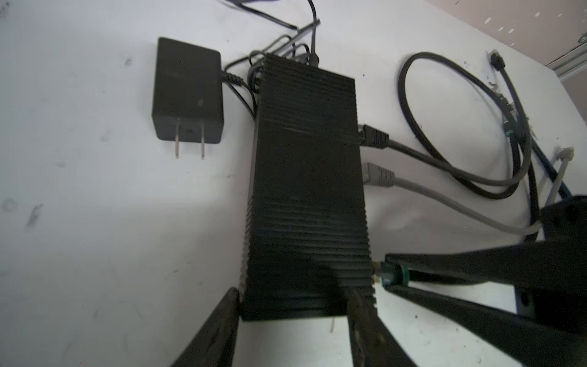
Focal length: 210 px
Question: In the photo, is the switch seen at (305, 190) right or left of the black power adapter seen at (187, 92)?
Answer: right

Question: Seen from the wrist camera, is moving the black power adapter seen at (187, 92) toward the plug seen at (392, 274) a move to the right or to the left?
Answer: right

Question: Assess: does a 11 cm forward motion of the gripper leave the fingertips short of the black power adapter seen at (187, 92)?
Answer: no

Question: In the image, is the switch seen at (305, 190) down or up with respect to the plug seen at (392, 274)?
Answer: up

